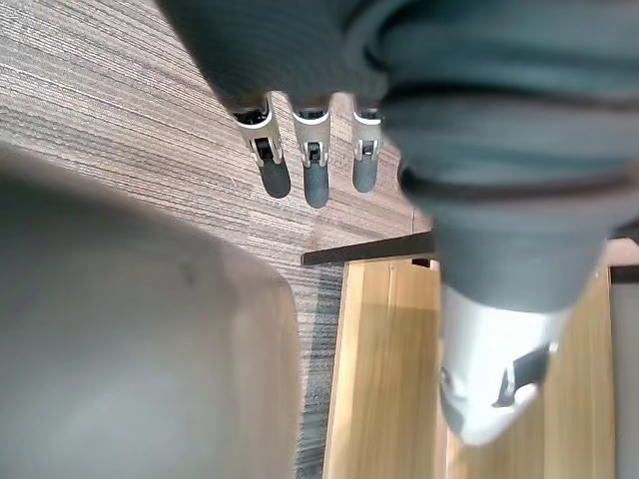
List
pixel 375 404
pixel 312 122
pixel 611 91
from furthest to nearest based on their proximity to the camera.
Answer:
pixel 375 404, pixel 312 122, pixel 611 91

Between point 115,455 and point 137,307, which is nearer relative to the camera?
point 115,455

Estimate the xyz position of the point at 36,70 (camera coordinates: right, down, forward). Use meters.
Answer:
(-0.325, -0.197, 0.332)

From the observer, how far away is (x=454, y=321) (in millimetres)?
68

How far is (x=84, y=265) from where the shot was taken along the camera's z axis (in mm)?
98

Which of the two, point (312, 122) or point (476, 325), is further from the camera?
point (312, 122)

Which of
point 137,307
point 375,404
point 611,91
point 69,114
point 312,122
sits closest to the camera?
point 611,91

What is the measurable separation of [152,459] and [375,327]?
1.310 ft

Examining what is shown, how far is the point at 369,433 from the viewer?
16.59 inches

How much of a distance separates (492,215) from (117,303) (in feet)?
0.35

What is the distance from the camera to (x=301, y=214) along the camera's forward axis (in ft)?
1.69

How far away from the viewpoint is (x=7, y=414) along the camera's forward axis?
54 millimetres

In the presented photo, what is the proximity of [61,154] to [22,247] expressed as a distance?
34.5cm

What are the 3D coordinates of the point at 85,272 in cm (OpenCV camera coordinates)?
(-7.7, 0.8, 9.5)

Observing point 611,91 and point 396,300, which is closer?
point 611,91

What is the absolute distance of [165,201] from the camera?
39.5cm

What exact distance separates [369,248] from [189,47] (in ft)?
1.05

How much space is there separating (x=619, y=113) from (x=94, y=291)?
0.13m

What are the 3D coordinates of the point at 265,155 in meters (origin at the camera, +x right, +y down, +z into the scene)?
(-0.030, -0.044, 0.144)

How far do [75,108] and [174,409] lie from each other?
422mm

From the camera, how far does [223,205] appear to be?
1.439 ft

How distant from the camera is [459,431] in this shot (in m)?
0.08

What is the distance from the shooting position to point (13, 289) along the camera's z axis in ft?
0.24
